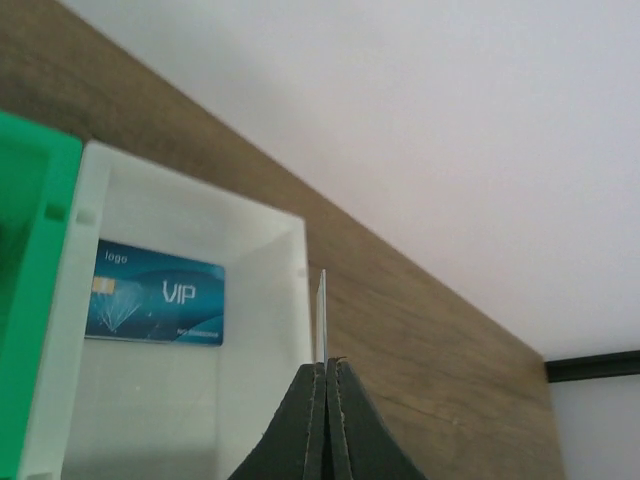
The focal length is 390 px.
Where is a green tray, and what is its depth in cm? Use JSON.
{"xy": [41, 157], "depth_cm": 14.9}
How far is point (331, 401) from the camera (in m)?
0.07
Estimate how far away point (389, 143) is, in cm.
33.4
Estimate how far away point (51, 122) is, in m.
0.23
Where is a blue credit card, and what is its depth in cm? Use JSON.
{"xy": [152, 295], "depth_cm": 22.8}
